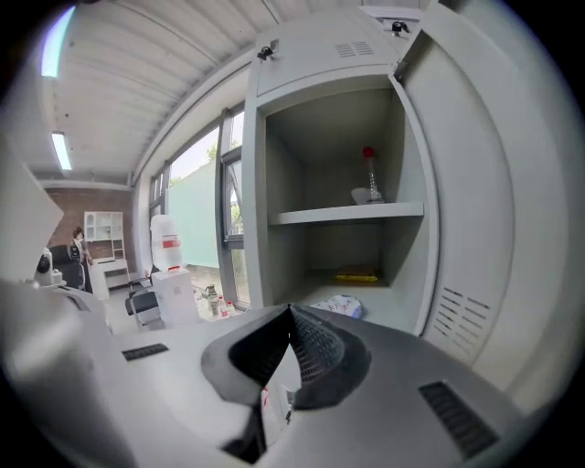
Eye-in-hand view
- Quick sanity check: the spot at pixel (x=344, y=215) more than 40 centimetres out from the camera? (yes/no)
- No
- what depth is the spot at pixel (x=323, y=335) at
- 6.8 centimetres
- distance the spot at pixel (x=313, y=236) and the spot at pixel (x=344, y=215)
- 37.6 centimetres
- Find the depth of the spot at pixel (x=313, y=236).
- 59.0 centimetres
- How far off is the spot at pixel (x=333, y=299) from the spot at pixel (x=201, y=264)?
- 177.1 centimetres
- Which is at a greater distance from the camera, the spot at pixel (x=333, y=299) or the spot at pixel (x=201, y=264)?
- The spot at pixel (x=201, y=264)
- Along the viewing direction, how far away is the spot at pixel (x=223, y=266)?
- 121.2 centimetres
